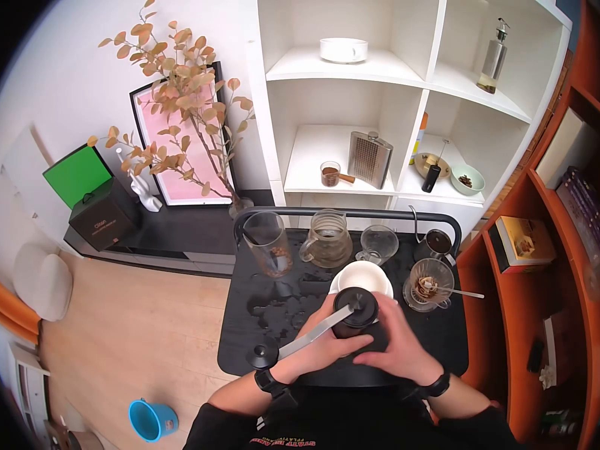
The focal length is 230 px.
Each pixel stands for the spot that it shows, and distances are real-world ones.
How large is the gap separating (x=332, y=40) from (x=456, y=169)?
56.9cm

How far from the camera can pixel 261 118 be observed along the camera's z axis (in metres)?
0.502

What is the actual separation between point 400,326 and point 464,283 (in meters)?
0.827

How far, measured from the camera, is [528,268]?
503 millimetres

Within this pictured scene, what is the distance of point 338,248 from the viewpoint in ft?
1.777

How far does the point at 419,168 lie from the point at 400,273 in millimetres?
368

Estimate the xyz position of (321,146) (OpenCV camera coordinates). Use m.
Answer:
(0.078, -0.299, 0.843)

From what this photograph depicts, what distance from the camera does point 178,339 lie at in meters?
1.170

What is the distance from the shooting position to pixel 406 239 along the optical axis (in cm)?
56.7

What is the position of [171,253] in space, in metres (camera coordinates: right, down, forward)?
(-0.766, 0.157, 1.201)

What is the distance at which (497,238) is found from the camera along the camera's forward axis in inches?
23.22

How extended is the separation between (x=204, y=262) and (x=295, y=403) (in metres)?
1.112

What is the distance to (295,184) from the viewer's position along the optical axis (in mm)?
708

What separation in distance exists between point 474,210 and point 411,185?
27.1cm

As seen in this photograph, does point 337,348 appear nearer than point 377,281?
Yes

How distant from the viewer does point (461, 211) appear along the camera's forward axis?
65.4cm

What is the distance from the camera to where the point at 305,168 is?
75.8cm

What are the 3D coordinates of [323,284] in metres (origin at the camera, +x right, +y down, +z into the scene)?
(0.054, 0.140, 0.529)

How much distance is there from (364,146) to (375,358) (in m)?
0.526
